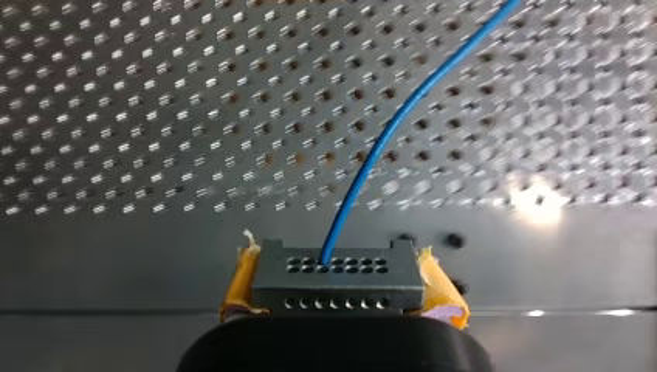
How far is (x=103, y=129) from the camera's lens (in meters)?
0.303

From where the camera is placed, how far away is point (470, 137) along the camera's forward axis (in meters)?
0.292

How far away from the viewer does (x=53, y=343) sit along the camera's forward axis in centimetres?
31.4

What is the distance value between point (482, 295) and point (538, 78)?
138 mm

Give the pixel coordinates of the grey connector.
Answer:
(338, 298)

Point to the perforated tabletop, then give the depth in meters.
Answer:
(155, 117), 0.304 meters

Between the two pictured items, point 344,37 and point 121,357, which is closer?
point 344,37

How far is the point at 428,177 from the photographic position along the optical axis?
0.293 m

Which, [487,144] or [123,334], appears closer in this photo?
[487,144]

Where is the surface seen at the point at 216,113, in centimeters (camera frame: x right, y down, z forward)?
(-7.4, -5.5, 30.0)

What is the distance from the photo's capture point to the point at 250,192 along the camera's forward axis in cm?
30.0

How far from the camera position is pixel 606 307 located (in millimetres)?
292

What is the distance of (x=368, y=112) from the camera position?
29.6 centimetres

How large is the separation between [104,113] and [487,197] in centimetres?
25.0

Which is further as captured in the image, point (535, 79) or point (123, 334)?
point (123, 334)

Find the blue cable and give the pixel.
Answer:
(371, 158)

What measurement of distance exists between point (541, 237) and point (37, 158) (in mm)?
327

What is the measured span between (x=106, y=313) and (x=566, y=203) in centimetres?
30.4

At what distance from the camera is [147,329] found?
309mm

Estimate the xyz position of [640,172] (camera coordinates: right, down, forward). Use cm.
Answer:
(19.0, -1.6, 28.6)
